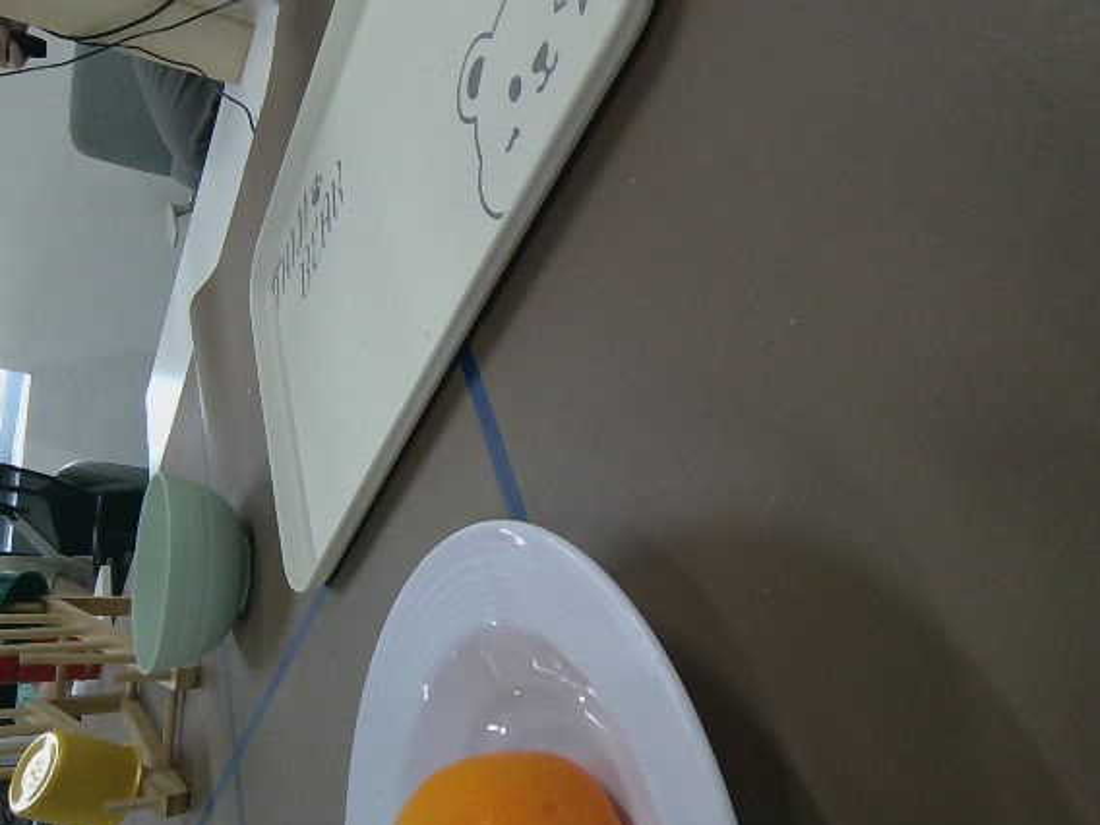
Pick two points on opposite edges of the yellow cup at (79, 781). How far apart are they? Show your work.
Physical size: about 9.4 cm
Opposite edges: (17, 765), (135, 797)
Apparent size = sqrt((135 - 17)^2 + (797 - 765)^2) = 122 px
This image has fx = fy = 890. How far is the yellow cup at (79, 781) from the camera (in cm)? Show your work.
Distance from the camera = focal length * physical size / apparent size = 890 * 9.4 / 122 = 68.6 cm
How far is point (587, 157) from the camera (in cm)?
29.7
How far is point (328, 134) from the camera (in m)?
0.525
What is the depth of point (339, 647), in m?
0.458
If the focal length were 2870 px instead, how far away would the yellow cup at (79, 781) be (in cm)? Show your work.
Distance from the camera = focal length * physical size / apparent size = 2870 * 9.4 / 122 = 221.1 cm
